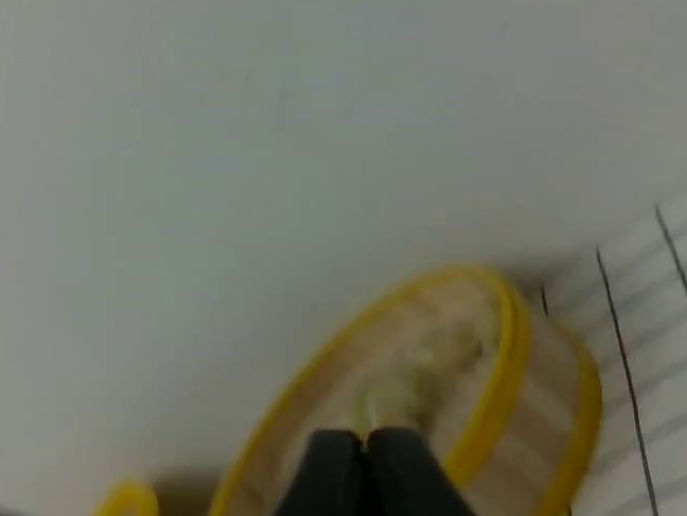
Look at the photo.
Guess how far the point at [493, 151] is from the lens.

61.6 centimetres.

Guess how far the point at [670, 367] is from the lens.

55.2 centimetres.

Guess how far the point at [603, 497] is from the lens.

51.7 centimetres.

